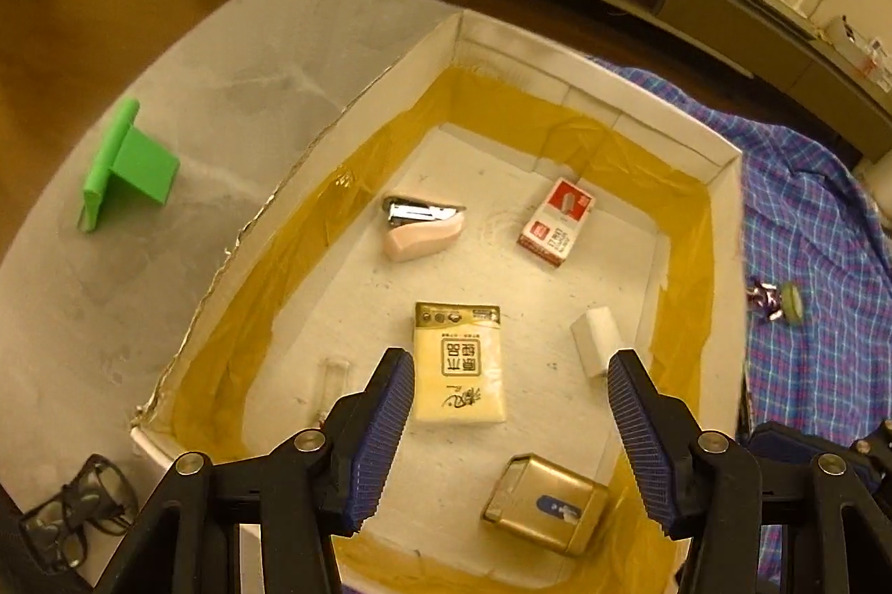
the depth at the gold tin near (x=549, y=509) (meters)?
0.194 meters
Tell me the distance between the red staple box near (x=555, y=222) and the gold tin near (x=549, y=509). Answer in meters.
0.206 meters
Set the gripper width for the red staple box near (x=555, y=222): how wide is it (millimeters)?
37 millimeters
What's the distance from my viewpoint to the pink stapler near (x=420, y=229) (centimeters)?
28.3 centimeters
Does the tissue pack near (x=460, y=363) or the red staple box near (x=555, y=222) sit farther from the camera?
the red staple box
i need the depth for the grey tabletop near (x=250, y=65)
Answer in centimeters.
35.4 centimeters
